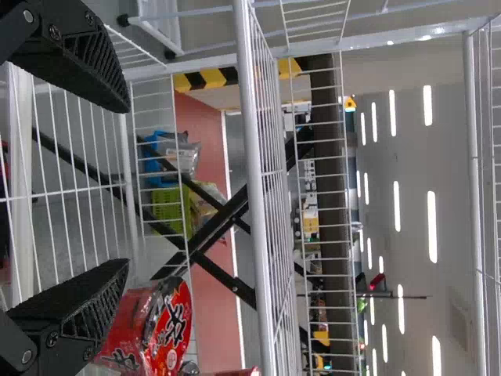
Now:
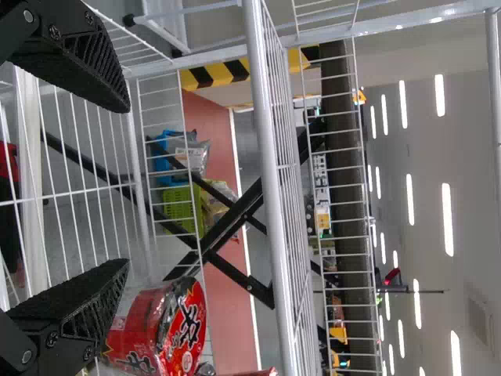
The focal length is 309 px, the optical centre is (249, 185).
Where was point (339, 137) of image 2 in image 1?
[325, 145]
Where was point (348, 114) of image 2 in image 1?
[334, 124]
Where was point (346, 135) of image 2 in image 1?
[332, 144]
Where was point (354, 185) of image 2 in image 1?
[338, 192]
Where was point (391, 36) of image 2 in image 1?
[378, 49]
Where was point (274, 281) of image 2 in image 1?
[256, 281]
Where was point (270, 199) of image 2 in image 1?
[254, 206]
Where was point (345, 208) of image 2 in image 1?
[330, 214]
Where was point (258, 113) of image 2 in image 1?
[246, 123]
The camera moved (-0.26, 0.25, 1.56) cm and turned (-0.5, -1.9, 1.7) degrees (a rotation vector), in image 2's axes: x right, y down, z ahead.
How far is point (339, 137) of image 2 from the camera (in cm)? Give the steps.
Same point in image 1: (325, 145)
Lens distortion: small
Without the rotation = (325, 145) rotated by (0.5, 1.9, -1.7) degrees = (335, 139)
Shift in x = 335 − 339 = -4 px, too small to triangulate
Depth ≈ 45.6 cm
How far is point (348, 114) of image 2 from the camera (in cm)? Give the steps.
Same point in image 1: (334, 124)
Lens distortion: small
Without the rotation = (334, 124) rotated by (0.5, 1.9, -1.7) degrees = (343, 118)
Shift in x = 343 − 348 = -5 px, too small to triangulate
Depth ≈ 44.7 cm
